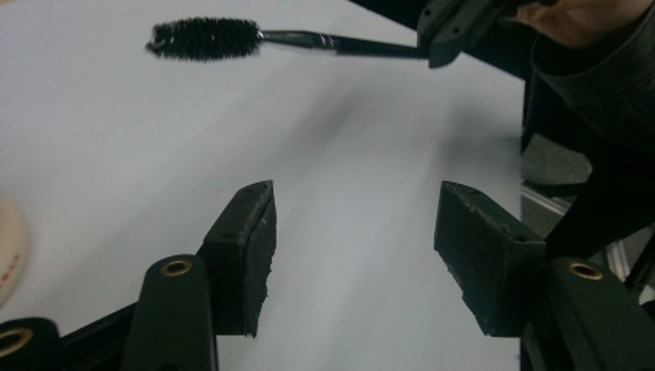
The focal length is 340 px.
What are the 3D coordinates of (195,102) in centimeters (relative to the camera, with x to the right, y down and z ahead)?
(-11.4, -7.1, 28.8)

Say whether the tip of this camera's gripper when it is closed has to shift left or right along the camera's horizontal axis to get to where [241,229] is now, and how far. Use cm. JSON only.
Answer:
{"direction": "left", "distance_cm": 2.8}

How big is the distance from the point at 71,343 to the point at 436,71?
0.46 meters

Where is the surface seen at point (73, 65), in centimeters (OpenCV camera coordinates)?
(-21.2, -10.0, 27.7)

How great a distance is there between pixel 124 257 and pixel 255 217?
0.518 feet

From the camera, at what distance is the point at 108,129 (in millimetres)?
248

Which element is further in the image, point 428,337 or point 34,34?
point 34,34

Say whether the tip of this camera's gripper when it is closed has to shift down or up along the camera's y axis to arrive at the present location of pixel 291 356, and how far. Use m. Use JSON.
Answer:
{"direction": "down", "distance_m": 0.088}

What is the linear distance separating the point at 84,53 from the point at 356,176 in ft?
0.85

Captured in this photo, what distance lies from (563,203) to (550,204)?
0.07 meters

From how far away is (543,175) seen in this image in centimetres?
140.6

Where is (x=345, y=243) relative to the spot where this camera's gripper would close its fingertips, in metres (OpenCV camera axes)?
(0.003, 0.034, 0.129)

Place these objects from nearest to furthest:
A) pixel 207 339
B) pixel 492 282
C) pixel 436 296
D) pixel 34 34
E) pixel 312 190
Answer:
pixel 207 339
pixel 492 282
pixel 436 296
pixel 312 190
pixel 34 34

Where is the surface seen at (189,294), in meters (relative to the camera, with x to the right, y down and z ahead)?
(-0.024, 0.019, 0.059)

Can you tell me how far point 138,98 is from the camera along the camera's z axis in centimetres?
27.4

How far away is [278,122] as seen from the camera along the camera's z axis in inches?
11.82

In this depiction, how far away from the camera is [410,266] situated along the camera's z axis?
0.24 meters

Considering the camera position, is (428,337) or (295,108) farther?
(295,108)

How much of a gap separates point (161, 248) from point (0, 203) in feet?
0.26

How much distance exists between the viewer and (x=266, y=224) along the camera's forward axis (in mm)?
86

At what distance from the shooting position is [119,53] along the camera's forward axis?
30.0 cm

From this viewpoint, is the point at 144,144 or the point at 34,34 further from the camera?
the point at 34,34

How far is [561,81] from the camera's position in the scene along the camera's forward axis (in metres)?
0.26

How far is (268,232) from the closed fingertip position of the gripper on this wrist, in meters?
0.04

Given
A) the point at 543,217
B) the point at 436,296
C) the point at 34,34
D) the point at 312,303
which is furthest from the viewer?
the point at 543,217

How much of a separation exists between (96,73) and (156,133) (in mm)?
85

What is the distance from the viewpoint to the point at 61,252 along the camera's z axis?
0.618 ft
